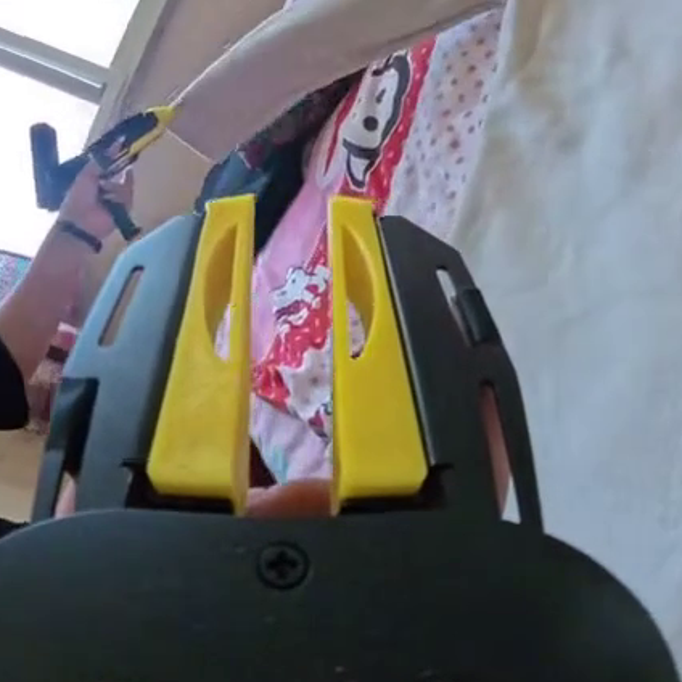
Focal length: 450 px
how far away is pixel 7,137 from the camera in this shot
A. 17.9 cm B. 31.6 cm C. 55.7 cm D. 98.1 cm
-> D.
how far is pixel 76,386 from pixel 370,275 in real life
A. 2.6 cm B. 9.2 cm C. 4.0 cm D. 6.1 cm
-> D.
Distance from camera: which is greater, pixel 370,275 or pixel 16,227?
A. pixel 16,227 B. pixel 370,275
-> A.
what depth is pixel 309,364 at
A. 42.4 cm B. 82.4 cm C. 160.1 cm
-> A.
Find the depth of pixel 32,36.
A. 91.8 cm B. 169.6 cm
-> A.
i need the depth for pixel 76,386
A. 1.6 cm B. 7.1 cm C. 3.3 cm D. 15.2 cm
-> B.
